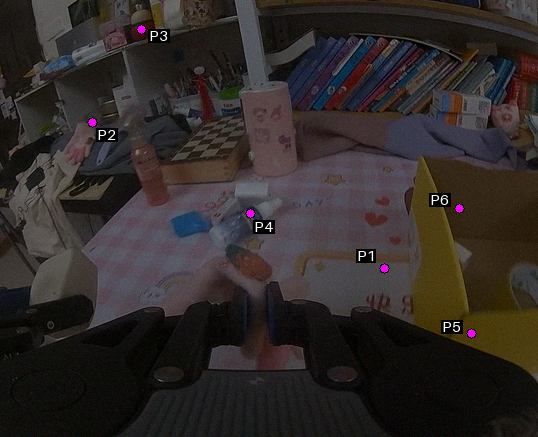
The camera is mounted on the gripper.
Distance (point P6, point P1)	12.9 centimetres.
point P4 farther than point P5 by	25.2 centimetres.
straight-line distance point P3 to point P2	52.2 centimetres.
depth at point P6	32.7 centimetres.
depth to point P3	63.9 centimetres.
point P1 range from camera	33.9 centimetres.
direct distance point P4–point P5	31.2 centimetres.
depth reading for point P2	99.0 centimetres.
